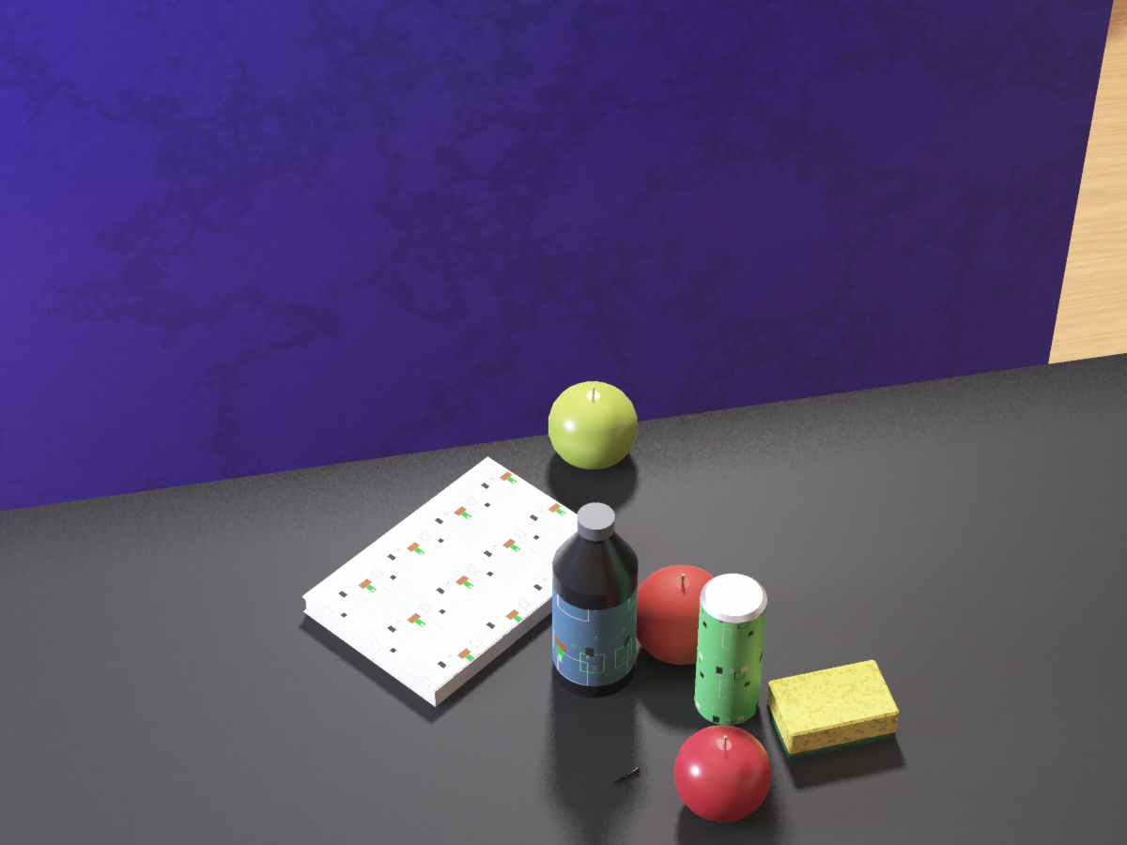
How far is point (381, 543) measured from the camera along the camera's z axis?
2.22 m

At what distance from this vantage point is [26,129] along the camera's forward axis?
234.7 centimetres

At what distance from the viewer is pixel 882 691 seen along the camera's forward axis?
6.832 ft

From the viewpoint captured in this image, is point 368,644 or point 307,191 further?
point 307,191

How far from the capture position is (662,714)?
6.910 ft

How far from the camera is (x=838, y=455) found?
232.9 centimetres

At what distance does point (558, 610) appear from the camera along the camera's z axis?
6.792 feet

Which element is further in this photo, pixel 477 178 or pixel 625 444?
pixel 477 178

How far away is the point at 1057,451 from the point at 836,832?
0.49m

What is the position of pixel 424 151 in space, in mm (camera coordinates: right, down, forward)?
(-134, -261, 2458)

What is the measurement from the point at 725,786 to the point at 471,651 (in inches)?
10.57

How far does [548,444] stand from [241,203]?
15.49 inches

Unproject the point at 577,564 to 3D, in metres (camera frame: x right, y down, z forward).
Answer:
(0.011, 0.113, 2.032)

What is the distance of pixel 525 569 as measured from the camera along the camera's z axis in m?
2.20

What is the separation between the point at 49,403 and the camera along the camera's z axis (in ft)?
8.46

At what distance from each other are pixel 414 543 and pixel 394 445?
50.6cm
